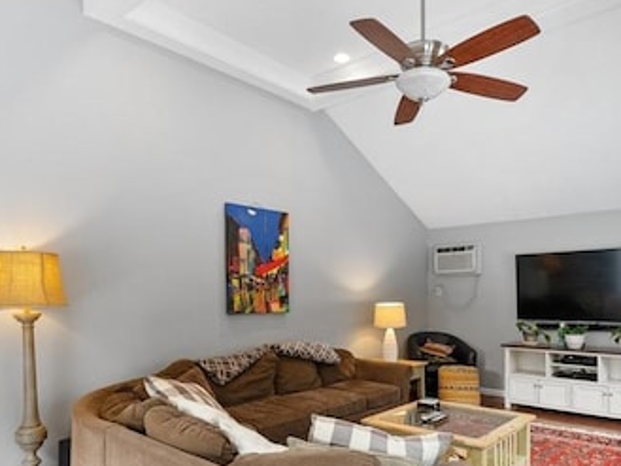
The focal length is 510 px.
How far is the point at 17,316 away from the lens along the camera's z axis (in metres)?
3.19

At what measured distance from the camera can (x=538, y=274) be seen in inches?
229

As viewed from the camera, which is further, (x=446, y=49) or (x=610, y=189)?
(x=610, y=189)

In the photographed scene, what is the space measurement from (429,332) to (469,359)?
63 cm

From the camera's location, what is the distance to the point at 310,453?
1.66 meters

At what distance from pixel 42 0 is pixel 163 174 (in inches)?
52.1

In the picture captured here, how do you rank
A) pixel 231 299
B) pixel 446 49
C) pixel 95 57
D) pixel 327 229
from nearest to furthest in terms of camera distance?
pixel 446 49
pixel 95 57
pixel 231 299
pixel 327 229

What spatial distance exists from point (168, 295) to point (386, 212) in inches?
126

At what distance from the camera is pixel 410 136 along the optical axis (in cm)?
569

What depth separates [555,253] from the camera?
18.8 feet

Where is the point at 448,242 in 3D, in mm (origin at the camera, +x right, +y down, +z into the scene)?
(1892, 164, 6919)

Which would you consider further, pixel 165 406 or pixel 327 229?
pixel 327 229

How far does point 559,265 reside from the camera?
18.6ft

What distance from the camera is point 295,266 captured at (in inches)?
207

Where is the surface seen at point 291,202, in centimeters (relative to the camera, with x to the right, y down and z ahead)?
(-18, -27, 527)

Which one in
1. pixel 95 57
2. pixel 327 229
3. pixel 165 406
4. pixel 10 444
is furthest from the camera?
pixel 327 229

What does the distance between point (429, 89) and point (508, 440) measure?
7.59 ft

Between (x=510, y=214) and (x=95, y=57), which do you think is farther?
(x=510, y=214)

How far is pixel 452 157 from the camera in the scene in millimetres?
5739

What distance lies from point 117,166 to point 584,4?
11.2 ft

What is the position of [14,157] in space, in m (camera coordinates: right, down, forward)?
(-1.87, -0.45, 3.43)

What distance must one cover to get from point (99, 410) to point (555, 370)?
15.5 feet

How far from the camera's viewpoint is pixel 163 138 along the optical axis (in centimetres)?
423
